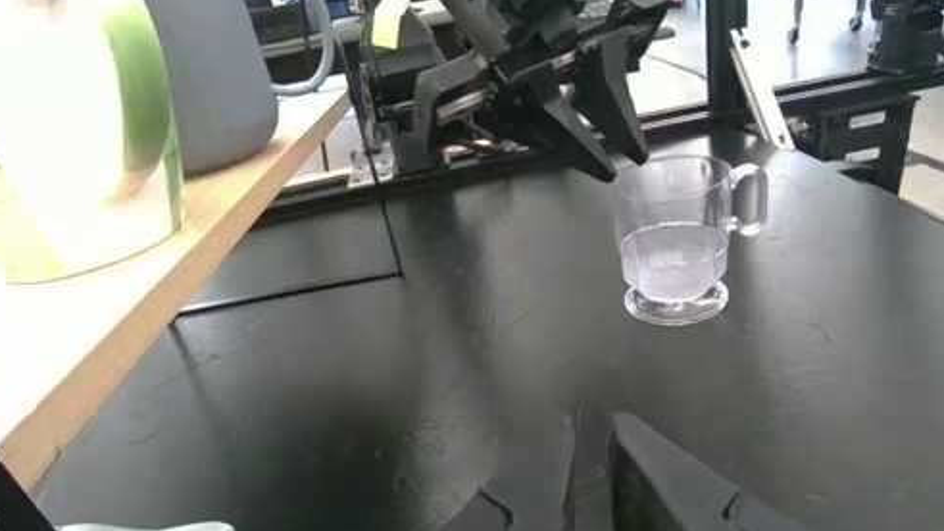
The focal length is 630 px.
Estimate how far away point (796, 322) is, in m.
0.360
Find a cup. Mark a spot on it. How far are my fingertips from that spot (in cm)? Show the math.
Where the fingertips would meet: at (592, 447), depth ≈ 11.0 cm
Cup: at (675, 218), depth ≈ 35.0 cm
Ahead = object depth - fingertip depth = 35.0 - 11.0 = 24.0 cm
Right of the fingertips ≈ 6.9 cm
Down from the fingertips ≈ -8.6 cm
Total distance = √(ahead² + right² + down²) = √(24.0² + 6.9² + (-8.6)²) = 26.4 cm
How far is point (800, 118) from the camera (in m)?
0.746
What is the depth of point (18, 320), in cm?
16.4
